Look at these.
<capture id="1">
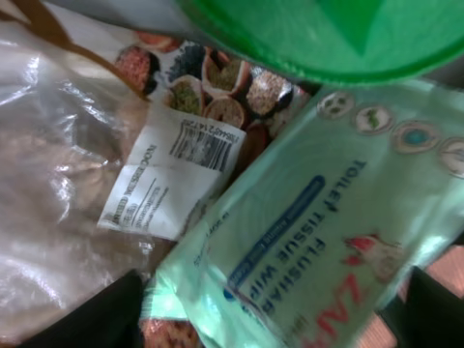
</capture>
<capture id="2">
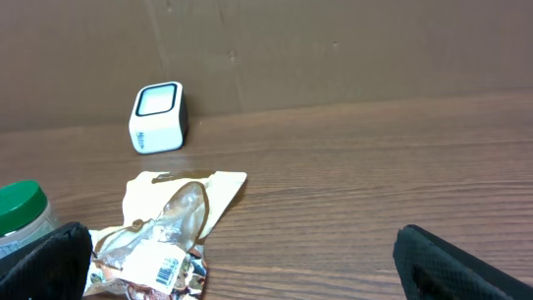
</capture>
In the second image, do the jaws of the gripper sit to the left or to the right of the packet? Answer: Right
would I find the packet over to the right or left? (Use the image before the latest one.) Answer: Right
